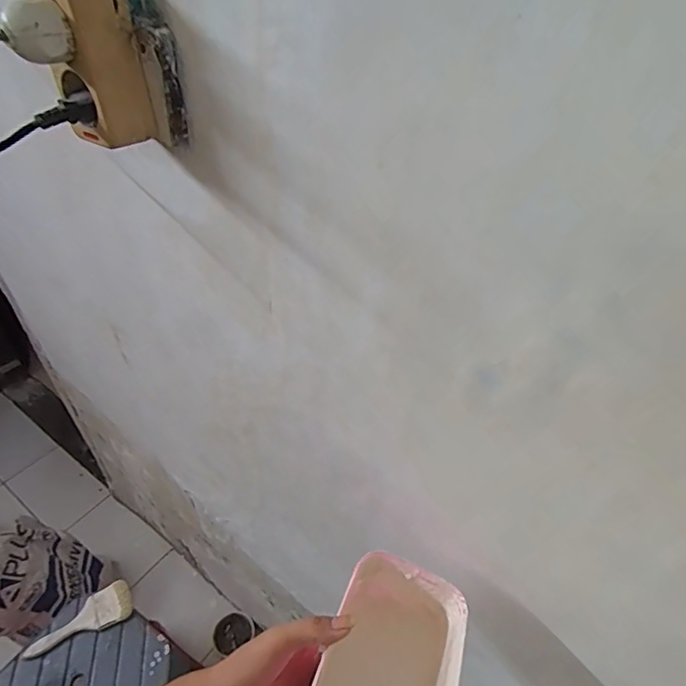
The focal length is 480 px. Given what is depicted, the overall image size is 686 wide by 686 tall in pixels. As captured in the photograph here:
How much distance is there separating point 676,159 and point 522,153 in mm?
69

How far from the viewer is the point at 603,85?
20.8 cm

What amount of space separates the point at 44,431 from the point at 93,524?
17.30 inches

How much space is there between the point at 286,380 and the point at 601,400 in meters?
0.314

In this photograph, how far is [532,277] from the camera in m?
0.273

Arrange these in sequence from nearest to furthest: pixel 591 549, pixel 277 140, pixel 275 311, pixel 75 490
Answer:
pixel 277 140
pixel 591 549
pixel 275 311
pixel 75 490

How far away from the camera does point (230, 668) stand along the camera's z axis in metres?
0.383

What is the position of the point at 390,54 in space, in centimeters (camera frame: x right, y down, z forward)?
(2.6, -15.6, 25.6)

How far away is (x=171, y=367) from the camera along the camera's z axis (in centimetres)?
77.0

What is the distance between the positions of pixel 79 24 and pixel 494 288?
32.5 centimetres

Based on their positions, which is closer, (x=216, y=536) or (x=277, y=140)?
(x=277, y=140)

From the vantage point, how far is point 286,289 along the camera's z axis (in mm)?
433

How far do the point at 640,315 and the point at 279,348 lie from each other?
33.3cm

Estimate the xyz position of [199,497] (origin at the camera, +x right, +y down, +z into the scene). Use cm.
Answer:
(-29.0, 31.3, 99.6)

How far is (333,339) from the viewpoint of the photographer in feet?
1.433

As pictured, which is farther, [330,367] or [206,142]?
[330,367]

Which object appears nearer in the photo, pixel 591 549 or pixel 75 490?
pixel 591 549

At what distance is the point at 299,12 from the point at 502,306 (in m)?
0.213

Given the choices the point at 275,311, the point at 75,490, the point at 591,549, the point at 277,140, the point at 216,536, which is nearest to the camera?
the point at 277,140

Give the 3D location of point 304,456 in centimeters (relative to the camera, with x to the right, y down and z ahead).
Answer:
(-4.7, 13.8, 59.3)

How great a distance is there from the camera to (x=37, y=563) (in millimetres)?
1153

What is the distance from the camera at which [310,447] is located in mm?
571

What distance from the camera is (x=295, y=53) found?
0.297 meters
